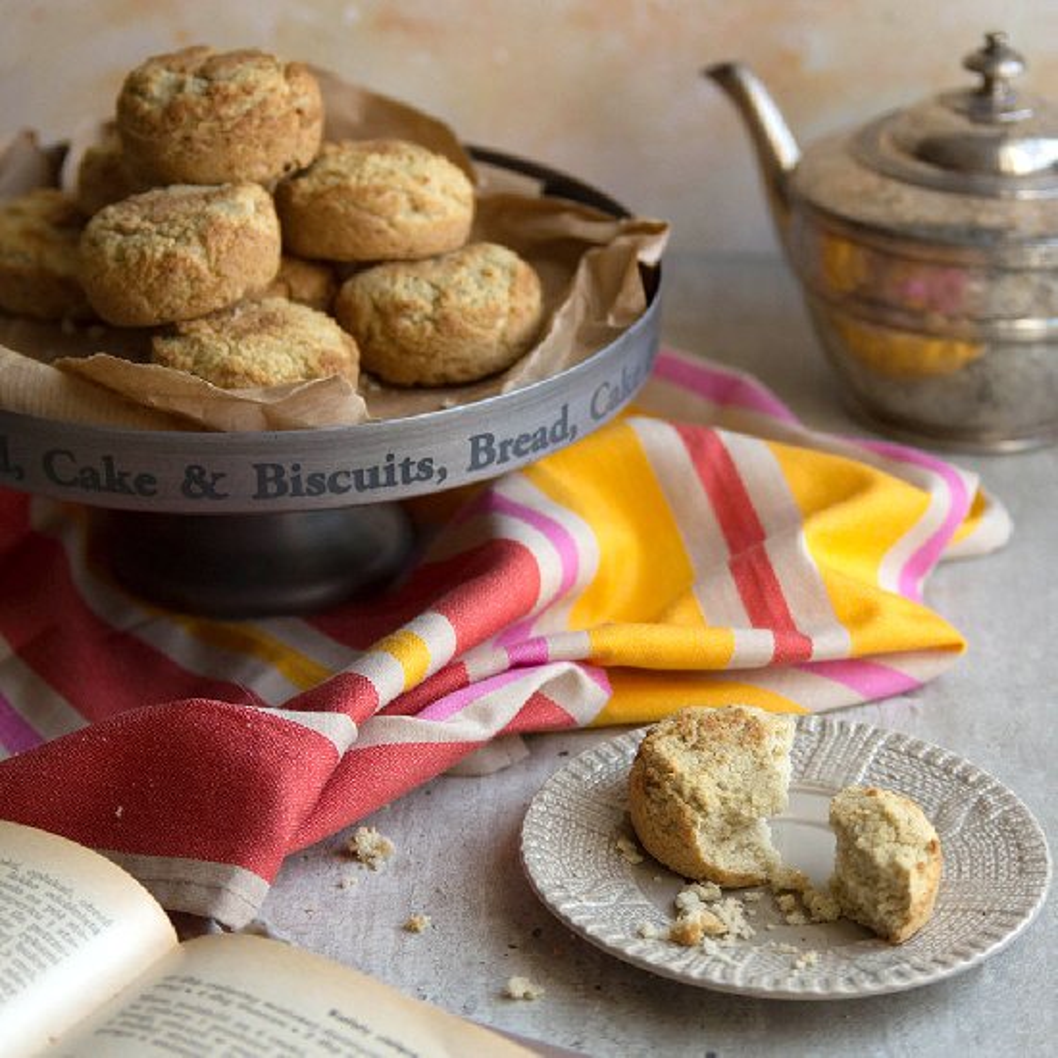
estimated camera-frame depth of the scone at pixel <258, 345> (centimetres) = 85.8
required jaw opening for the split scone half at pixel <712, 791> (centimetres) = 5.1
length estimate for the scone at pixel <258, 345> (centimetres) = 6.5
